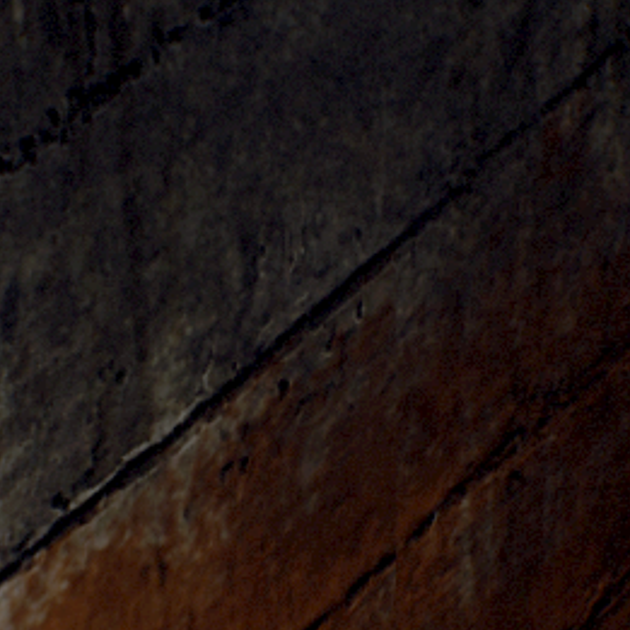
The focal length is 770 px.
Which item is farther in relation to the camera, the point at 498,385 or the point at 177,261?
the point at 498,385

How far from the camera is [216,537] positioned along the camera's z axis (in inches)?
29.8

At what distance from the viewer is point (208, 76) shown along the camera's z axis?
0.69 m

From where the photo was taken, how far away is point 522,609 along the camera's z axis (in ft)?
2.97

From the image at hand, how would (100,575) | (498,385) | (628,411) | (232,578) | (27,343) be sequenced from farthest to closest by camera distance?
(628,411) > (498,385) > (232,578) > (100,575) > (27,343)

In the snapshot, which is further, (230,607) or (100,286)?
(230,607)

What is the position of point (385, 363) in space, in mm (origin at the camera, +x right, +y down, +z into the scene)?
(71, 52, 792)

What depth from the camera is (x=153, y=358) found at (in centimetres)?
71

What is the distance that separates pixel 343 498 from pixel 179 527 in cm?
17

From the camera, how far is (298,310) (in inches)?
29.6

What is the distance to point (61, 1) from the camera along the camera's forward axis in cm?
64

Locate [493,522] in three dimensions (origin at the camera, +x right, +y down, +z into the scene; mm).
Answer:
(202, 239, 870)

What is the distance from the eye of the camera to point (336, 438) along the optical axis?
2.58 feet

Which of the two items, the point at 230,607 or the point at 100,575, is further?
the point at 230,607

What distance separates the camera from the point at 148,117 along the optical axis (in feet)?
2.23

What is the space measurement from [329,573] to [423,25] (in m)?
0.56

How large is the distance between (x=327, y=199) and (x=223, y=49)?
0.16 meters

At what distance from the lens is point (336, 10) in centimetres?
72

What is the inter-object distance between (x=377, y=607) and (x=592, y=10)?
2.17 ft

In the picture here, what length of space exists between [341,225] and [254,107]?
0.14 m

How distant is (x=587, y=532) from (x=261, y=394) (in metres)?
0.45

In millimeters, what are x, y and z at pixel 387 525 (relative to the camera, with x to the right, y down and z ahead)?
(77, 229, 822)

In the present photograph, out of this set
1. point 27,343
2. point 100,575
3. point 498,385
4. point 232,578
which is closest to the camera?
point 27,343
